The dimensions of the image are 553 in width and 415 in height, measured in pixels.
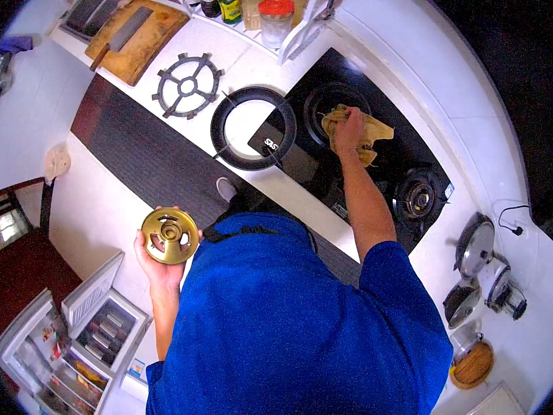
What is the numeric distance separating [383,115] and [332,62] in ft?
0.808

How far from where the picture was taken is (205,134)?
0.590 metres

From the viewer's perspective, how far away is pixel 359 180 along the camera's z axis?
459 mm

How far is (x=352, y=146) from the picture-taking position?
51.3cm

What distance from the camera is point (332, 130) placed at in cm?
56.8

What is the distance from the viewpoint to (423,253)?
31.24 inches

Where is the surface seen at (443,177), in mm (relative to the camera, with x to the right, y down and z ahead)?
(670, -122, 651)

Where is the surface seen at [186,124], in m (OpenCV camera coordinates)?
(-0.280, -0.255, 0.579)

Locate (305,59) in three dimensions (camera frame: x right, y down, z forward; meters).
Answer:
(0.086, -0.459, 0.539)

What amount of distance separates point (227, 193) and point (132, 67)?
1007 millimetres

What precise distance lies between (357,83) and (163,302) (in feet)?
2.625

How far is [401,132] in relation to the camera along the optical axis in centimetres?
62.1

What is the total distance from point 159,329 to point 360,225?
47.3 centimetres

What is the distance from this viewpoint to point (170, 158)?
4.247 feet

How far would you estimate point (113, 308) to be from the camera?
1.384 metres

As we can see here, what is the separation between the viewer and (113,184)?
1323mm
